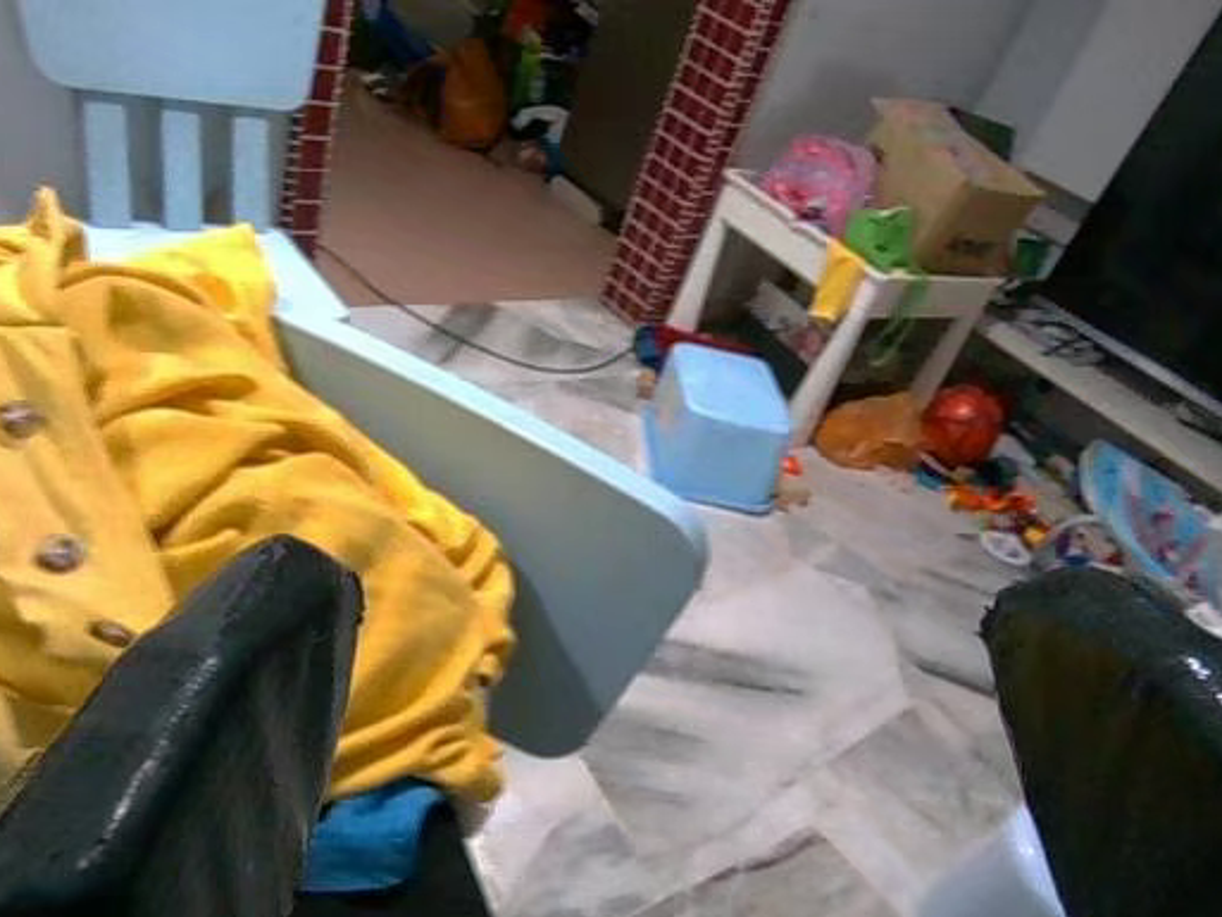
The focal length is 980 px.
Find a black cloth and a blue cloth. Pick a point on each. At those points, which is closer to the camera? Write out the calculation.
Black cloth: pixel (1194, 796), depth ~ 6.9 cm
Blue cloth: pixel (368, 832), depth ~ 32.2 cm
Depths: 6.9 < 32.2
Answer: black cloth
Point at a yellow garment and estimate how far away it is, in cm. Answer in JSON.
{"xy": [165, 446], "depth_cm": 33.2}
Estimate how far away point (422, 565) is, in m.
0.375
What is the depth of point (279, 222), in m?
1.441
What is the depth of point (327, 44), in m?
1.317
